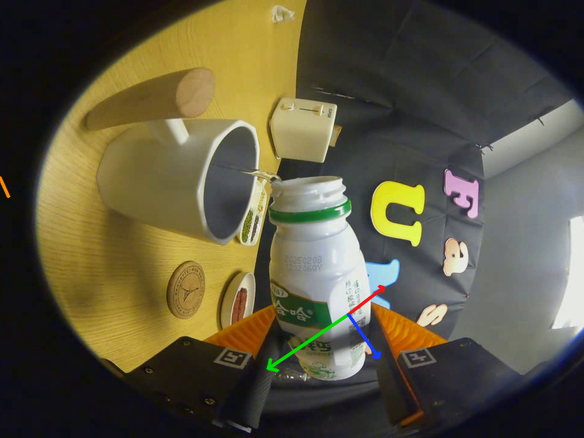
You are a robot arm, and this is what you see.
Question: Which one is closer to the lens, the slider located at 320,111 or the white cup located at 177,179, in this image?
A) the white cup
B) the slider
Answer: A) the white cup

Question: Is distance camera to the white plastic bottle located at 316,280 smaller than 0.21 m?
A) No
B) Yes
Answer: B) Yes

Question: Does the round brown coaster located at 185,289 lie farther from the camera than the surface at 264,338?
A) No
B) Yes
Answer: B) Yes

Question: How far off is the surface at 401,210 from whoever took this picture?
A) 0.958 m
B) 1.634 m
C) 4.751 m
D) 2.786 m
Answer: A) 0.958 m

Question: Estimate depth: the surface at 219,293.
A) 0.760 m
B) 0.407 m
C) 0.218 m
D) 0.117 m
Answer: B) 0.407 m

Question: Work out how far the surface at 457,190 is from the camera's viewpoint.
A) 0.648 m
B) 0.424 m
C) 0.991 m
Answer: C) 0.991 m

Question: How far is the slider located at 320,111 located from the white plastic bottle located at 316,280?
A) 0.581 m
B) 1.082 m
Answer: A) 0.581 m

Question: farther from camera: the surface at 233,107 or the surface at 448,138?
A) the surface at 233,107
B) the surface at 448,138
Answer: B) the surface at 448,138

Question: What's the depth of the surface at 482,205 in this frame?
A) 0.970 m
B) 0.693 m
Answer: A) 0.970 m

